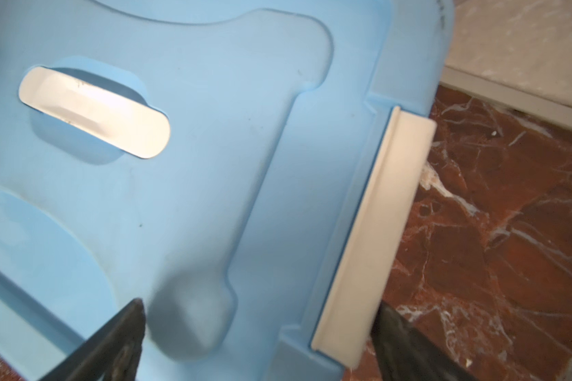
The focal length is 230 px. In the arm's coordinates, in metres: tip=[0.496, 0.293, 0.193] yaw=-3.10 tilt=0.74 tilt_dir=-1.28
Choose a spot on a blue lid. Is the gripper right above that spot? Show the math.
Blue lid: at (277, 62)
Going straight down, the gripper lands at: (251, 309)
Gap right in the picture ≈ 0.014 m
Gap up in the picture ≈ 0.104 m
Picture right, in the arm's axes = (cos(yaw), sin(yaw)) = (cos(-3.10), sin(-3.10)) = (-0.999, -0.042)
Picture up, in the arm's axes = (-sin(yaw), cos(yaw)) = (0.042, -0.999)
Move = gap right × picture right + gap up × picture up = 0.014 × (-0.999, -0.042) + 0.104 × (0.042, -0.999) = (-0.010, -0.104) m
Goal = tip + move = (0.496, 0.293) + (-0.010, -0.104) = (0.486, 0.189) m
Distance to move = √((-0.010)² + (-0.104)²) = 0.104 m
Lined up (within 0.02 m)? 0.104 ≥ 0.02, so no
